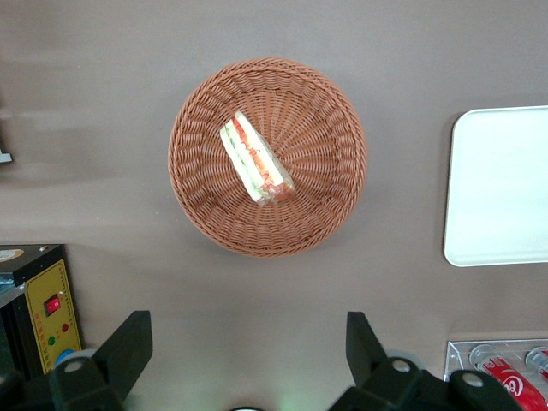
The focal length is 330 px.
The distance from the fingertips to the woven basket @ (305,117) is 15.8 in.
